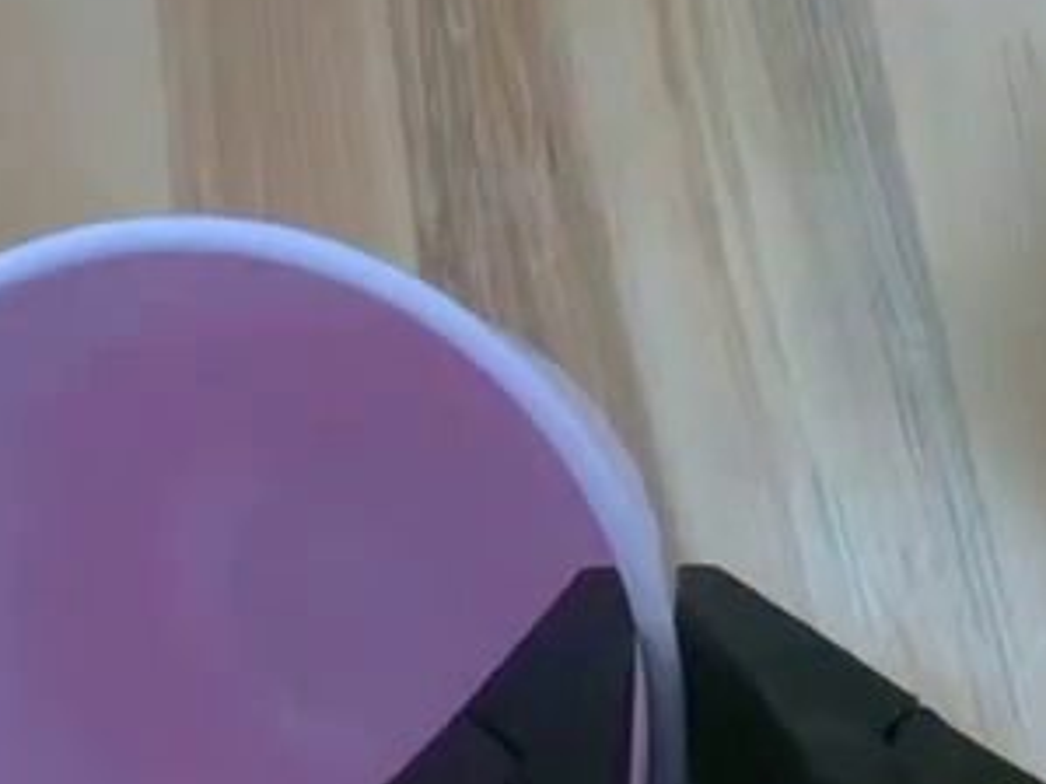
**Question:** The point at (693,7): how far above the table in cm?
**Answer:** It's 0 cm up.

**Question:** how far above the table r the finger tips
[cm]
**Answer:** The drop is 8 cm.

